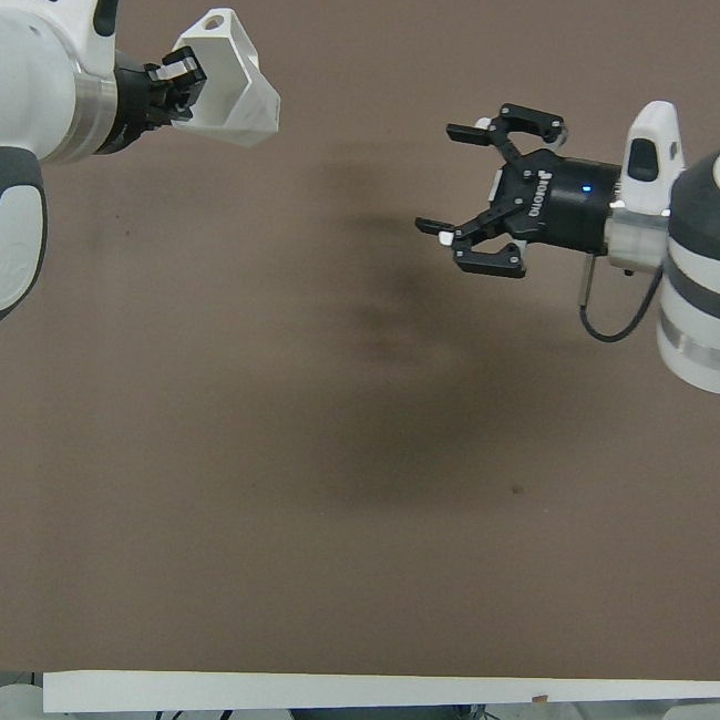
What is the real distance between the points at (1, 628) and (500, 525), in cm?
55.1
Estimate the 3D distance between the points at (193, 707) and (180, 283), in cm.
46.1
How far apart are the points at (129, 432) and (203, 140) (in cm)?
34.3
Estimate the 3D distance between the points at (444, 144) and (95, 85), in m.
0.49
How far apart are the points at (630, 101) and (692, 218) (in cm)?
48.1
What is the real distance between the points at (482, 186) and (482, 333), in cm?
17.1
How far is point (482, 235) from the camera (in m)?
0.66
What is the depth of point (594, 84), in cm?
87.6
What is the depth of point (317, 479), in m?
0.84
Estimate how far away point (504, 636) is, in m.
0.82
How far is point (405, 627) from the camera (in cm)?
82.2
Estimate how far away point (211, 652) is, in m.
0.82
